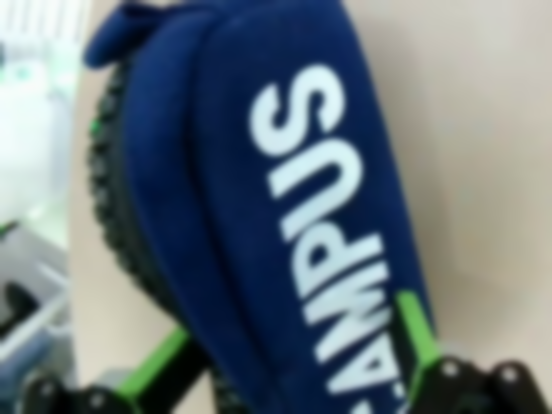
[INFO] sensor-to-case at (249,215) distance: 106 mm
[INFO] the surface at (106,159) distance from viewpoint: 90 mm
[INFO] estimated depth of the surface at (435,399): 79 mm
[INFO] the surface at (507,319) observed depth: 168 mm
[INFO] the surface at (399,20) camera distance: 135 mm
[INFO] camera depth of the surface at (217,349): 103 mm
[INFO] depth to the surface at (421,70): 141 mm
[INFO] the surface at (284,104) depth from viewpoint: 109 mm
